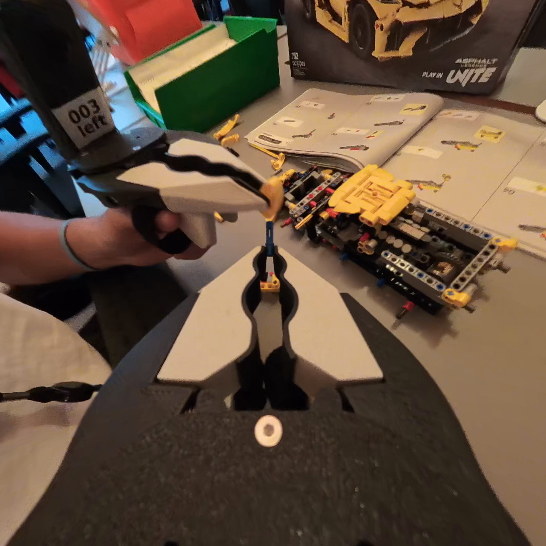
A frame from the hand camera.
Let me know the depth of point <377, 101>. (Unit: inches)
15.1 inches, roughly.

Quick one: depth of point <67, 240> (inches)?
10.3 inches or so.

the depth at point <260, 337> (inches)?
It's 9.3 inches away.

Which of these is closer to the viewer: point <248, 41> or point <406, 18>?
Point <406, 18>, I think.

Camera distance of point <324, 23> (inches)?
Its depth is about 16.2 inches.

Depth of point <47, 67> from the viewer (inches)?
Approximately 5.5 inches.

